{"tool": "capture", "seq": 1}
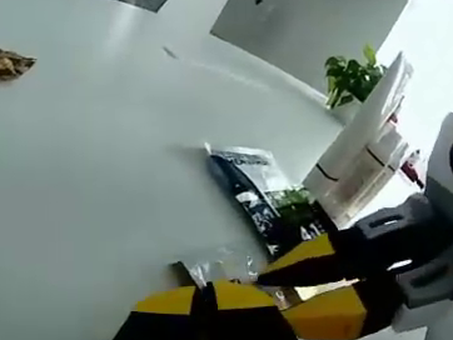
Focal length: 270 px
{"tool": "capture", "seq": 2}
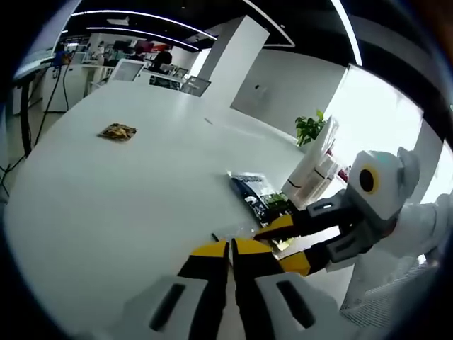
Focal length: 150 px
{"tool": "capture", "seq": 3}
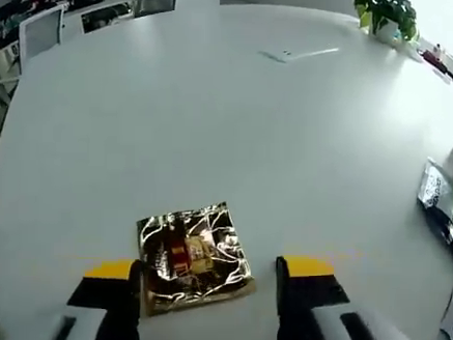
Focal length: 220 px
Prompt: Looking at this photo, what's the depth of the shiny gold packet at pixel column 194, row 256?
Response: 12.2 centimeters.

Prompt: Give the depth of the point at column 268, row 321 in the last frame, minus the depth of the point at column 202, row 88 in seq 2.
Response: -183.1 centimeters.

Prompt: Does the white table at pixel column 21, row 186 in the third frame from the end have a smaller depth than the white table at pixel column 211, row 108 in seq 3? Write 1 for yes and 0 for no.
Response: 1

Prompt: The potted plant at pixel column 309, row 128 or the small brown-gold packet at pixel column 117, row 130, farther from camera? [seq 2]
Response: The potted plant.

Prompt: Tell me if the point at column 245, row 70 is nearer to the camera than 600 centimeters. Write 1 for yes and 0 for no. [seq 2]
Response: 1

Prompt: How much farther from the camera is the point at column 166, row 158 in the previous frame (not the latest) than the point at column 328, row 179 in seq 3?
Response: 5.0 centimeters.

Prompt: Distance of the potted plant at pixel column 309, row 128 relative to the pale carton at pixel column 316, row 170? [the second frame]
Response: 92.6 centimeters.

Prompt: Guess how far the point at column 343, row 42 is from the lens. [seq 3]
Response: 49.3 centimeters.

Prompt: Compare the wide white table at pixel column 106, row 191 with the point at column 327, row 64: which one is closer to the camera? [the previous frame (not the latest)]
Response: The wide white table at pixel column 106, row 191.

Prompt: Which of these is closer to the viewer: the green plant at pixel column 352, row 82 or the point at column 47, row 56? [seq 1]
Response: The point at column 47, row 56.

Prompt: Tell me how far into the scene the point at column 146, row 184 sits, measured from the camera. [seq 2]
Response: 15.9 centimeters.

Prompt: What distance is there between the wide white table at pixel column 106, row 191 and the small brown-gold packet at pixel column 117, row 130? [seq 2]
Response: 14.7 centimeters.

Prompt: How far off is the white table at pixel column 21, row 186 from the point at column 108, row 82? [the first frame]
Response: 17.1 centimeters.

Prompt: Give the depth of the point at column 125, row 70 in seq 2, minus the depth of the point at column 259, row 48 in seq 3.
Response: 62.8 centimeters.

